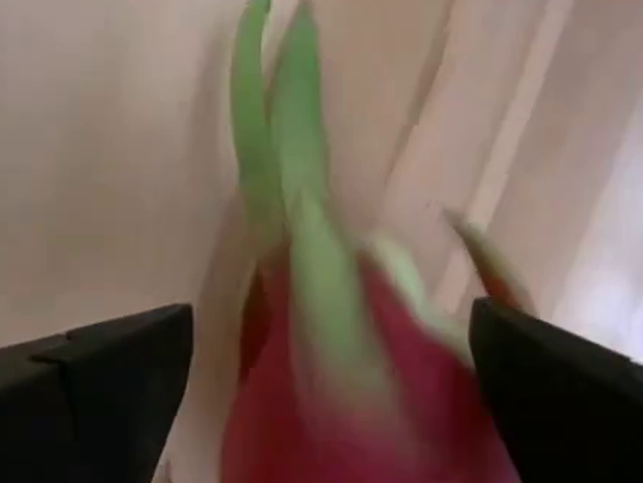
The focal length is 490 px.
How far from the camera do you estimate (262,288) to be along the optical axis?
0.146m

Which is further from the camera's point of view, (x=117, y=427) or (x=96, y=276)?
(x=96, y=276)

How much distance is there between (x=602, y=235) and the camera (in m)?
0.205

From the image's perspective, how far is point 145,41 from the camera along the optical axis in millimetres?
127

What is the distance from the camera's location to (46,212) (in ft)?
0.401

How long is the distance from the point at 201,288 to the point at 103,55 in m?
0.068

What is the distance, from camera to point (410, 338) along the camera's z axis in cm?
11.6

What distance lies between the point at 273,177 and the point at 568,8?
123 millimetres

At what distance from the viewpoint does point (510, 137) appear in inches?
7.04

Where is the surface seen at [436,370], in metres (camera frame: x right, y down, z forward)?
(0.025, 0.029, 0.112)

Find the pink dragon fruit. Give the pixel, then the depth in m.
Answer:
(372, 389), 0.110 m

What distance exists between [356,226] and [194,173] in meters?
0.054

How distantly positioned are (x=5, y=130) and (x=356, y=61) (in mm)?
100

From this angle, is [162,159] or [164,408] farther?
[162,159]

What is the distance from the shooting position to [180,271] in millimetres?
140

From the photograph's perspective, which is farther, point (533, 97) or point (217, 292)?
point (533, 97)

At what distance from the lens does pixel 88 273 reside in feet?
0.422

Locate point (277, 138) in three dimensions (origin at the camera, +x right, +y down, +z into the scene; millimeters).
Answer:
(-13, -30, 143)
